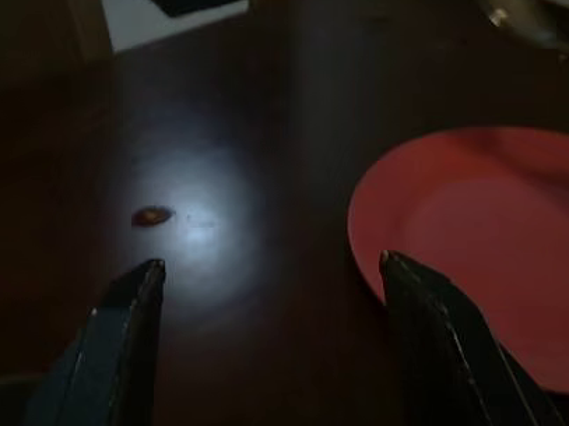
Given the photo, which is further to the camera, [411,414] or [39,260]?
[39,260]

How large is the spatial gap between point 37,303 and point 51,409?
28.4 cm

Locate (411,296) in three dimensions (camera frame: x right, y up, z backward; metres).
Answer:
(0.021, -0.014, -0.099)

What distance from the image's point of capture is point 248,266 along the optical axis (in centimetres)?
34.8

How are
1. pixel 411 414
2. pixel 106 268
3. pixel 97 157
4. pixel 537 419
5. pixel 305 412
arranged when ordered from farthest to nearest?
pixel 97 157 > pixel 106 268 > pixel 305 412 > pixel 411 414 > pixel 537 419

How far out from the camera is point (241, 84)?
1.709ft

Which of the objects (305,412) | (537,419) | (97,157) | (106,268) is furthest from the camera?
(97,157)

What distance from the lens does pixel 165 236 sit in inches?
14.56

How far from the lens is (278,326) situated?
0.313 metres

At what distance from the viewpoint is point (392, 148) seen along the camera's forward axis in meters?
0.440

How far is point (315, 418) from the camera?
27.0cm

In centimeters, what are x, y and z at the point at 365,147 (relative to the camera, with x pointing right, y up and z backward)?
(6.1, 5.1, -44.1)

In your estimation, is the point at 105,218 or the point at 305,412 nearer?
the point at 305,412

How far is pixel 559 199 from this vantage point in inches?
15.36

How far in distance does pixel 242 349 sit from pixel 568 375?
15.6 cm

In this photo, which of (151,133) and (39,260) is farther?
(151,133)

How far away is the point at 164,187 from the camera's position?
1.342 feet

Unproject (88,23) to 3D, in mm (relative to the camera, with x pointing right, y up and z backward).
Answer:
(-338, 329, -939)

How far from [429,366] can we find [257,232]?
28.4 cm

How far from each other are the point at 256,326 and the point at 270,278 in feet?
0.120

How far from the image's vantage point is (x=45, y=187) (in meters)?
0.410

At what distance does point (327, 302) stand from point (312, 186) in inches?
4.18
